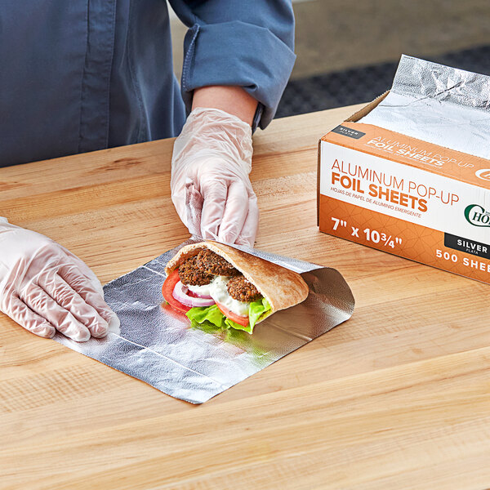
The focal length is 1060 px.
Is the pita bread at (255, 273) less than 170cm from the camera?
yep

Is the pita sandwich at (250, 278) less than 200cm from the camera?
yep

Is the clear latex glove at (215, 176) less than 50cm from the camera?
nope

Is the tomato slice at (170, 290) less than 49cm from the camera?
nope

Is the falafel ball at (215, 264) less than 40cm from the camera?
nope

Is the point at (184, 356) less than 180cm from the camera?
yep

